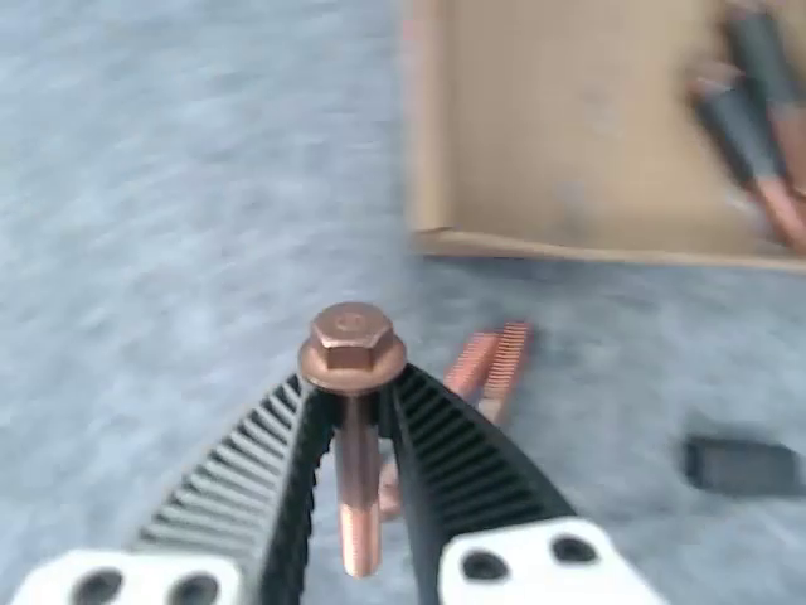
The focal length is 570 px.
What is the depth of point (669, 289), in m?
0.198
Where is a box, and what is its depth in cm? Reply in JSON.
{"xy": [556, 126], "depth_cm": 20.8}
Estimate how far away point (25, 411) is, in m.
0.201
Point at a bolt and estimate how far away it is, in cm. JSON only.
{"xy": [354, 352], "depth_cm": 10.8}
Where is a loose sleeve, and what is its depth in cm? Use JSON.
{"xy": [742, 465], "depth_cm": 18.9}
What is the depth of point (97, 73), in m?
0.214
